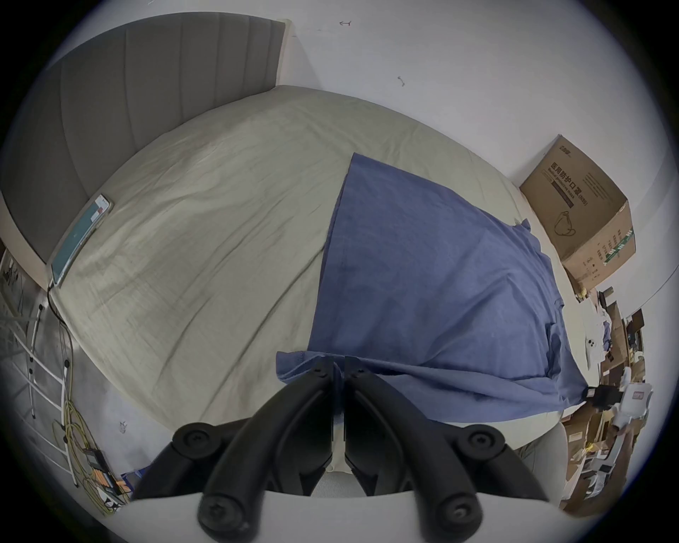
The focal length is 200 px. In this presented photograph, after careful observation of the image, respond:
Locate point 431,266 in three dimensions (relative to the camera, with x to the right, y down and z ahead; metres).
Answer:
(0.119, -0.007, 0.243)

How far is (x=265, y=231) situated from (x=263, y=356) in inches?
5.14

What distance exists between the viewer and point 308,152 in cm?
31.6

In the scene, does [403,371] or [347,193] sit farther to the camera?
[347,193]

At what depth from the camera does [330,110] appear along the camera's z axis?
500mm

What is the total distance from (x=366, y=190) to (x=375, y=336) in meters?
0.217

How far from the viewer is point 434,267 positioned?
0.243 m

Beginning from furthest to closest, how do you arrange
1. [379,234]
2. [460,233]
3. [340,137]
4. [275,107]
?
[275,107]
[340,137]
[460,233]
[379,234]

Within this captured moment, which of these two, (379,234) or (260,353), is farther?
(379,234)

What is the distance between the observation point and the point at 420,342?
0.616 feet

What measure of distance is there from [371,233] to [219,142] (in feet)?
1.113

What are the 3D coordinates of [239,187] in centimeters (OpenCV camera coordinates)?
(-13.5, -11.5, 23.5)

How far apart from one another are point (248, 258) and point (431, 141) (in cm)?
73.5

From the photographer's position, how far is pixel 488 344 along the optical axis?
20.2cm

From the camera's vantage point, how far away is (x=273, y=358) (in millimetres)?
149

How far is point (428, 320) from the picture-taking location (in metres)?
0.203

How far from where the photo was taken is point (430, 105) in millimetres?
683

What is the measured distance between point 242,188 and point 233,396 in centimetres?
24.2

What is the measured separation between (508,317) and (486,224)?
0.669 ft

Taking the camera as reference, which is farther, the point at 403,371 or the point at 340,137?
the point at 340,137

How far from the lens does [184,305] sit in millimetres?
147

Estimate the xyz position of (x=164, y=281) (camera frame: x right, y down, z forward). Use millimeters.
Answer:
(-175, 9, 151)

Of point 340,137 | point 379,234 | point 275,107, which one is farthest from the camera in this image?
point 275,107
